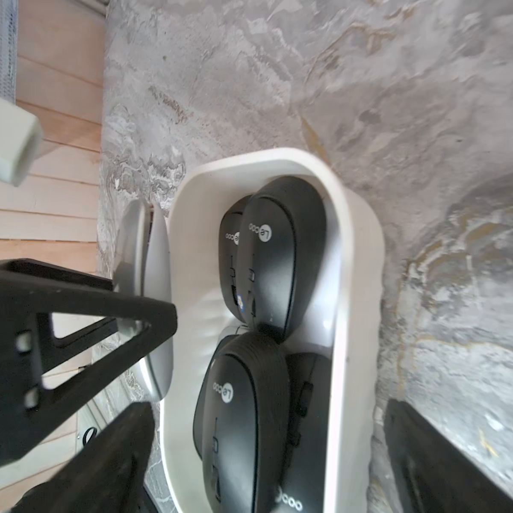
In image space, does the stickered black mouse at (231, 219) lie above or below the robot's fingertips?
above

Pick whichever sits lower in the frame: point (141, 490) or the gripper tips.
point (141, 490)

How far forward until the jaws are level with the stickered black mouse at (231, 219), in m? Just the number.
0.15

